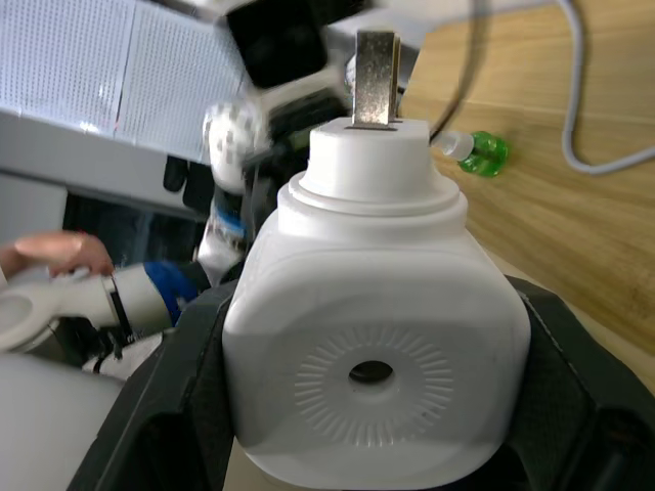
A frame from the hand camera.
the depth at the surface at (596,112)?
321 mm

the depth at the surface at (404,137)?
65 mm

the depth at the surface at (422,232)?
68 mm

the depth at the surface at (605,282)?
284 mm

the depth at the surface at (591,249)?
300 mm

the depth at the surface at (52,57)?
1246 mm

